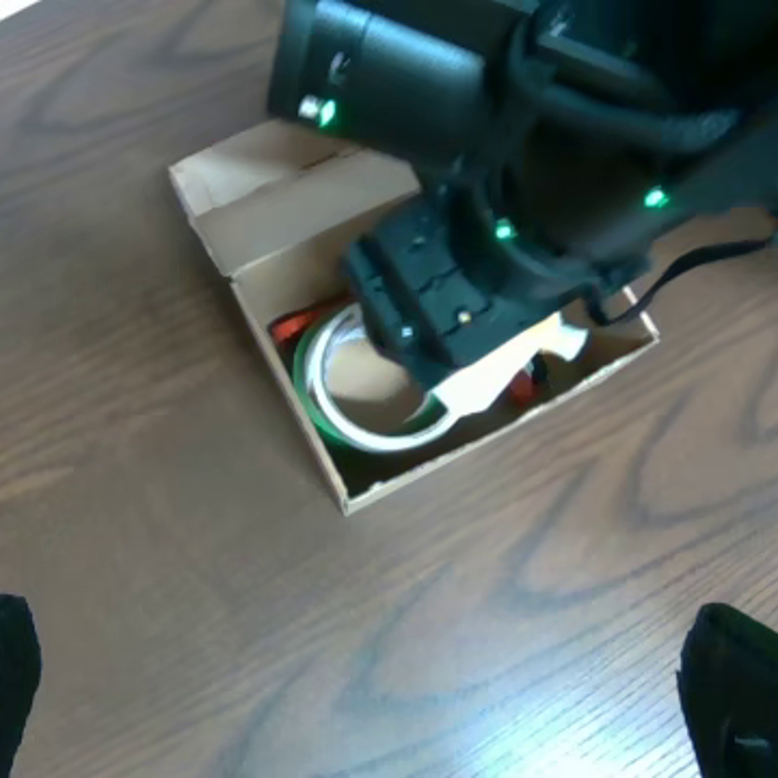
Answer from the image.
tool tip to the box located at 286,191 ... 400 mm.
